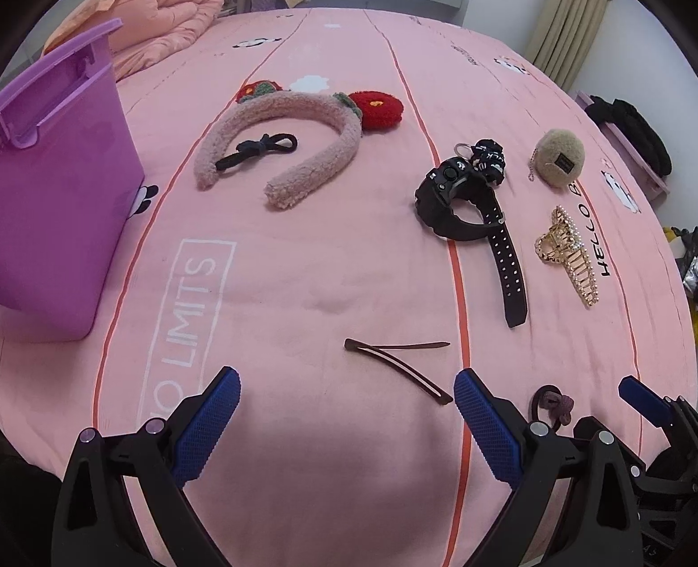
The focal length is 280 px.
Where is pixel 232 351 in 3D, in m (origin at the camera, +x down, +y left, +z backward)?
(0.040, 0.070, -0.150)

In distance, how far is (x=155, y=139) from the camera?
253mm

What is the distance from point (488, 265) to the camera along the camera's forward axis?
0.633ft

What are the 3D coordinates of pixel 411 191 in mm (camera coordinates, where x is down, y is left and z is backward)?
(-78, -53, -219)

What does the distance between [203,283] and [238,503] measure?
143 mm

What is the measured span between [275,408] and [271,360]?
1.10 inches

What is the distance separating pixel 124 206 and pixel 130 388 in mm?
168

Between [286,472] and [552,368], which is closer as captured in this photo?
[286,472]

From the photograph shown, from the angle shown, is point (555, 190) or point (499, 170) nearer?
point (499, 170)

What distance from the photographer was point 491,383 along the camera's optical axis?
152 millimetres

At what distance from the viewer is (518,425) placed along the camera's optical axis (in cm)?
6.7

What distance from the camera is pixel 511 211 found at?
22.2cm

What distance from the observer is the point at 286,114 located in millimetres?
261

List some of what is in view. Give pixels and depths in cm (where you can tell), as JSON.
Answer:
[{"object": "purple bin", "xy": [48, 196]}, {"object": "brown hair clip", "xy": [399, 363], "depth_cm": 15.4}]

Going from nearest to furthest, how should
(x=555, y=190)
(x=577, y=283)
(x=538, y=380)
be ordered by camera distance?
(x=538, y=380) → (x=577, y=283) → (x=555, y=190)

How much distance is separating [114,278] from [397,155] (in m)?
0.277

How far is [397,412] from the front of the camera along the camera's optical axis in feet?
0.464

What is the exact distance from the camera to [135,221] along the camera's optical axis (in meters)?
0.191
